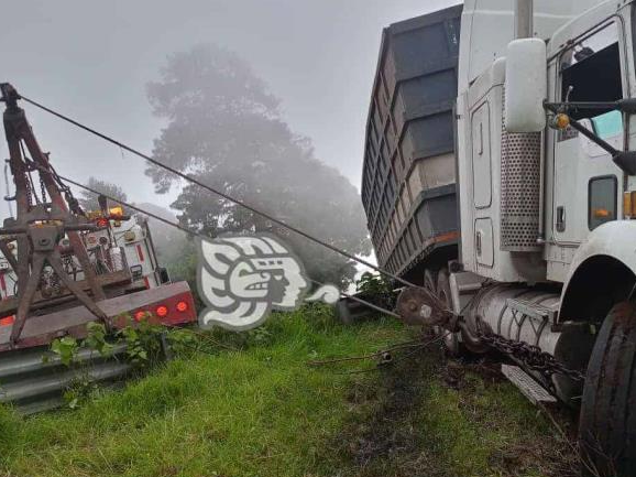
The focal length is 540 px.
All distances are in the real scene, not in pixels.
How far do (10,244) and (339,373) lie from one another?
20.4ft

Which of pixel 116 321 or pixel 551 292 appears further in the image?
pixel 116 321

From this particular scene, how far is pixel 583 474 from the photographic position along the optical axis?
6.61ft

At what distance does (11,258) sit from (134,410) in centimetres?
216

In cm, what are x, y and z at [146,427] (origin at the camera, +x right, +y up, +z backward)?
(-101, -111, -326)

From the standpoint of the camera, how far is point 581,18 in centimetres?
280

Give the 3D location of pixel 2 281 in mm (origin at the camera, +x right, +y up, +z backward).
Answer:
(-4870, -661, -8616)

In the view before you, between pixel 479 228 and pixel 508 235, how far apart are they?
61cm

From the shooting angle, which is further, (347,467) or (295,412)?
(295,412)

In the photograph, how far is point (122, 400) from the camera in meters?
3.72

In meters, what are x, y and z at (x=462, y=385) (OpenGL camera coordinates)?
(1.04, -1.05, -3.86)

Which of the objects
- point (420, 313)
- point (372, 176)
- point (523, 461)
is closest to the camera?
point (523, 461)

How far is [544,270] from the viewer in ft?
11.2

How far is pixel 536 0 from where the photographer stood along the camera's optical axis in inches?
136

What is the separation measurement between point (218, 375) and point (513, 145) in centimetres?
268

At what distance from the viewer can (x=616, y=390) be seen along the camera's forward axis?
73.8 inches

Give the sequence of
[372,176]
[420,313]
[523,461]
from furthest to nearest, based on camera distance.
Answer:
[372,176] > [420,313] > [523,461]

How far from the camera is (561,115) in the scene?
2265 mm

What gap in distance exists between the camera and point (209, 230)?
1639 centimetres

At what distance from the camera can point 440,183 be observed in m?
4.63

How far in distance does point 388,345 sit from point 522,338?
6.76 feet

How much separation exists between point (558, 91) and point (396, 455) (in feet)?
6.99
